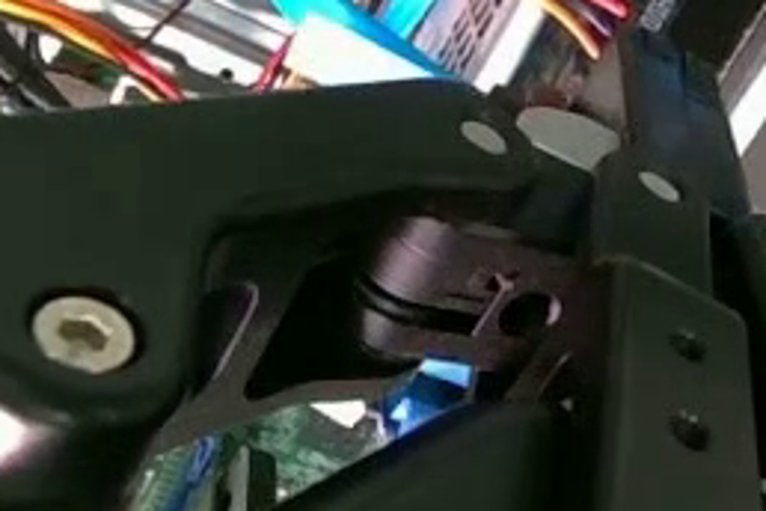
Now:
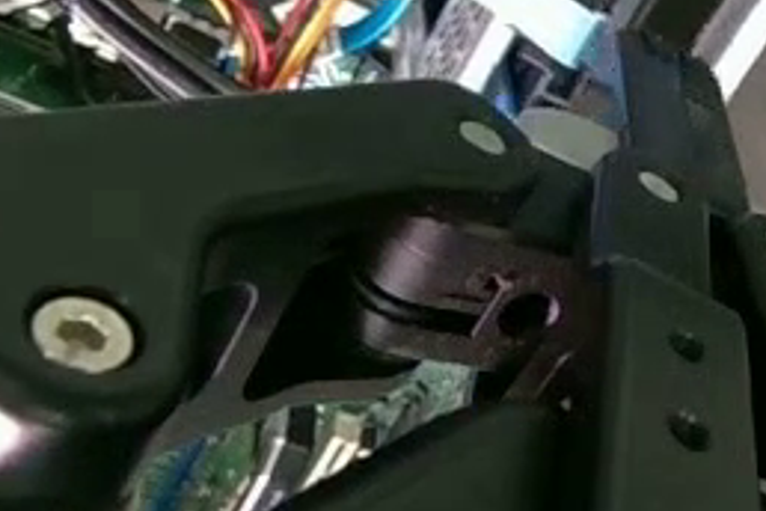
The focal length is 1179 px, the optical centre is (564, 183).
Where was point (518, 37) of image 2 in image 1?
hidden
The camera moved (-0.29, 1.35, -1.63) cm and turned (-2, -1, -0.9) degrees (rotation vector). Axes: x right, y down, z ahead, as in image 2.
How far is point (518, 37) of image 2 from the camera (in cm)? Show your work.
Match in image 1: hidden, so can't triangulate
Estimated depth ≈ 20.9 cm
